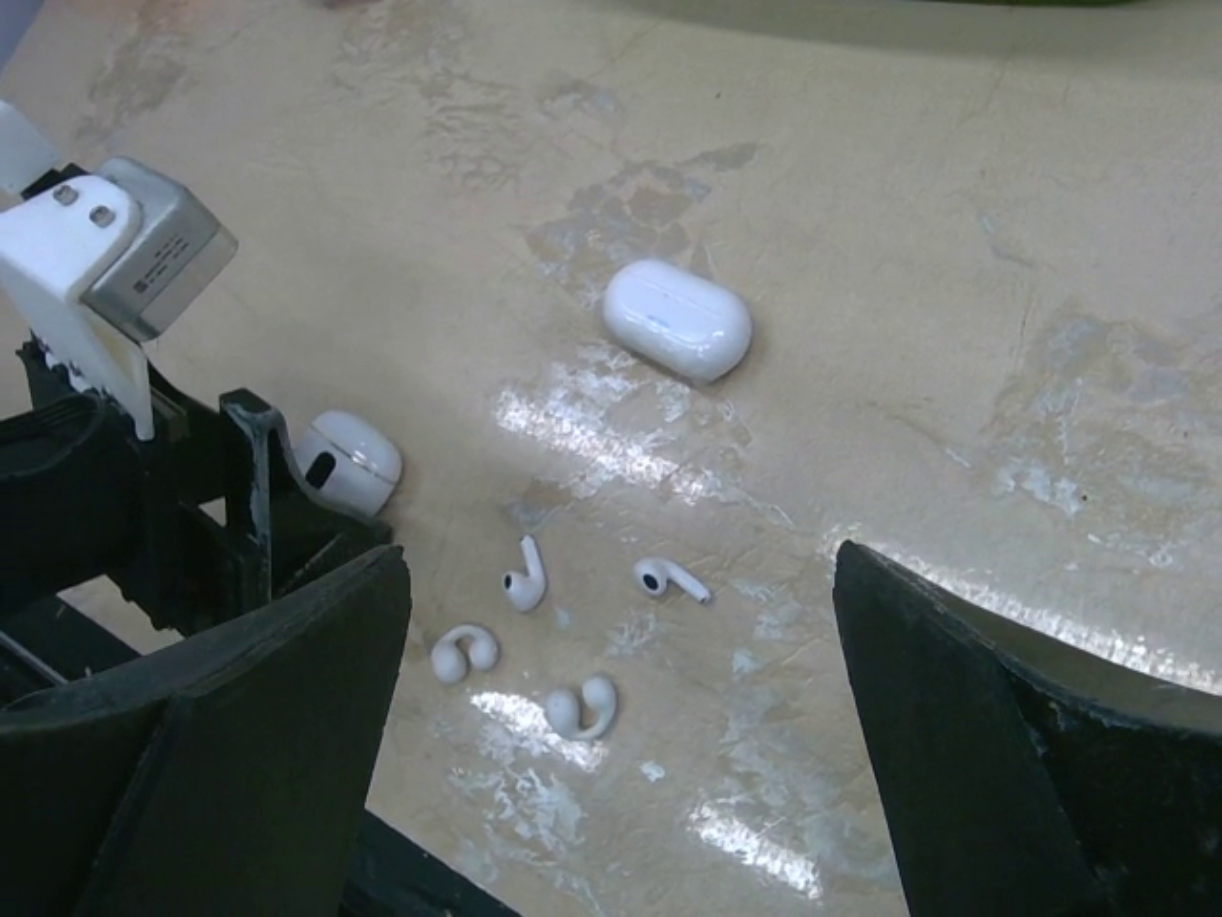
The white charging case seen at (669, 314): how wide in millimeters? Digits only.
37
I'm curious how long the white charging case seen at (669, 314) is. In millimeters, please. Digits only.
66
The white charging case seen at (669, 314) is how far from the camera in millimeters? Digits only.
306
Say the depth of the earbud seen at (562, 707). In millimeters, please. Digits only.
289
